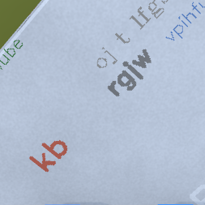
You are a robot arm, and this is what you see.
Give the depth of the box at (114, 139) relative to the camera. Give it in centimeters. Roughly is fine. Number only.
13
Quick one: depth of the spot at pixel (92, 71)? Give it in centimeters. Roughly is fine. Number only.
12
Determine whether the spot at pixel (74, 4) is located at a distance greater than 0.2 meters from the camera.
no
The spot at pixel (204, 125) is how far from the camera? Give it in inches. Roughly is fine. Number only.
5
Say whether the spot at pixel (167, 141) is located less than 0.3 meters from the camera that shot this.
yes
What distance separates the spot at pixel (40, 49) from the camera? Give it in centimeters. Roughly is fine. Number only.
12
